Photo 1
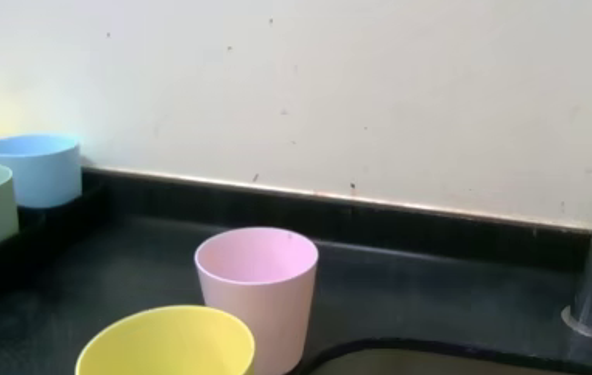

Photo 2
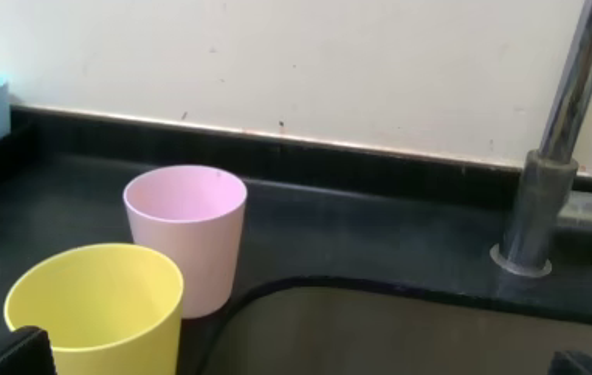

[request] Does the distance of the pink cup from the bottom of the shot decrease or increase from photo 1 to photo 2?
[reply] Increase.
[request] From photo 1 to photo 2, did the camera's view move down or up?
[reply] Down.
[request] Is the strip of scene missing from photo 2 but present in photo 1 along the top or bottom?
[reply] Top.
